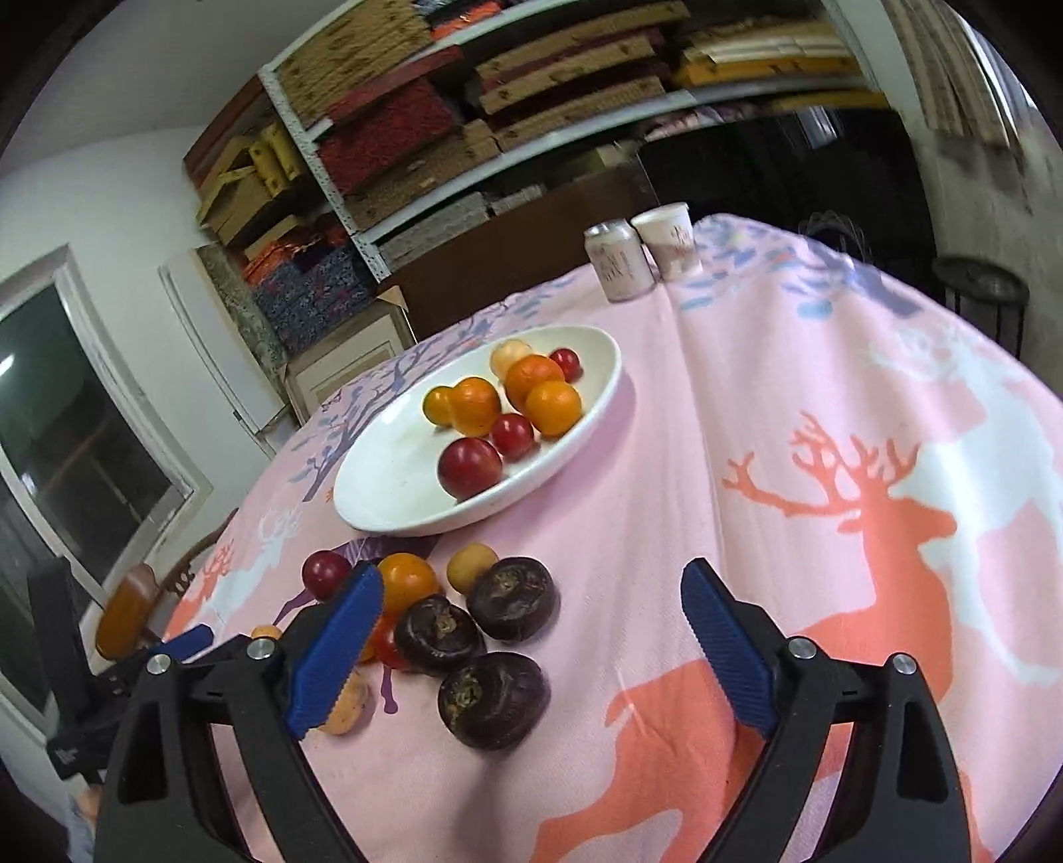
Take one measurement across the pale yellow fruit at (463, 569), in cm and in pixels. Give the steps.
True size ≈ 2.8 cm
Endpoints: (450, 584), (487, 545)
Size in the image = √((487 − 450)² + (584 − 545)²) = 54 px
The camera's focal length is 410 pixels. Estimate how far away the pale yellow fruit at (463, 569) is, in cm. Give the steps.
Depth = focal length × true size / size in the image = 410 × 2.8 / 54 = 21.3 cm
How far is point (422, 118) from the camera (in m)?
0.833
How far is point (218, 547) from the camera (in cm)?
42.9
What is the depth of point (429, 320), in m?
1.267
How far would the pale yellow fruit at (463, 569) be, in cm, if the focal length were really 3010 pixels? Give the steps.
Depth = focal length × true size / size in the image = 3010 × 2.8 / 54 = 156.1 cm
